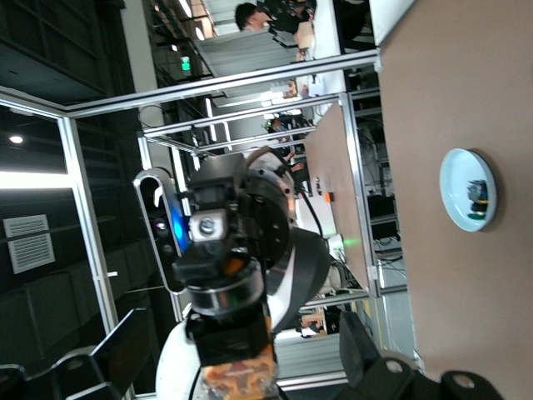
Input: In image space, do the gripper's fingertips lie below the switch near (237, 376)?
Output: no
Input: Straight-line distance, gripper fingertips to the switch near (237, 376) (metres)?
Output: 0.028
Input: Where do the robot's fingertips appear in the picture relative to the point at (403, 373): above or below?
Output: above
